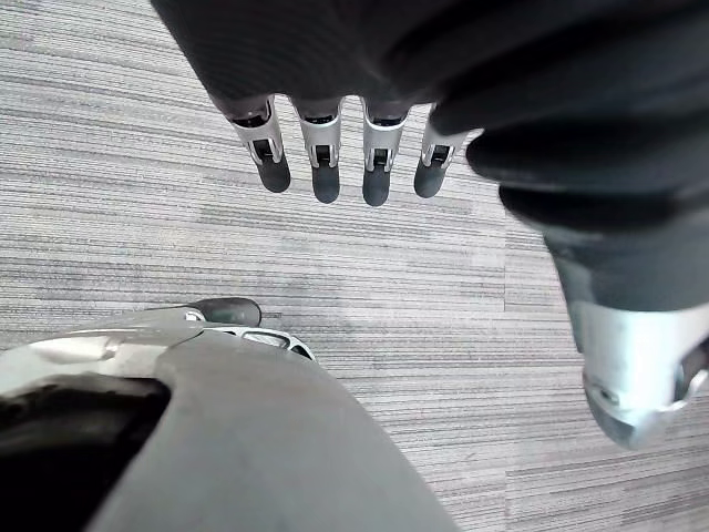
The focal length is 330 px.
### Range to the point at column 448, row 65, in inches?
Around 2.4 in.

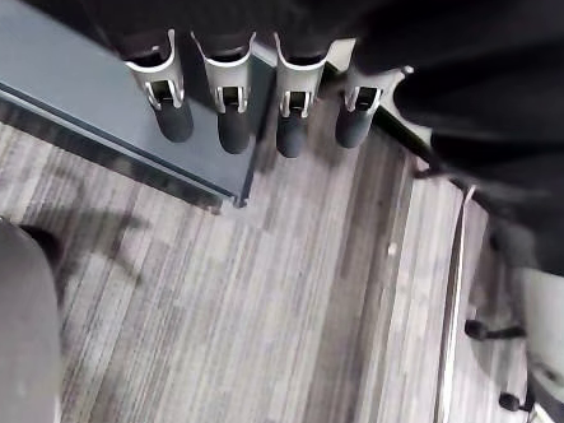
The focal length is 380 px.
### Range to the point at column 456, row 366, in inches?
Around 43.0 in.

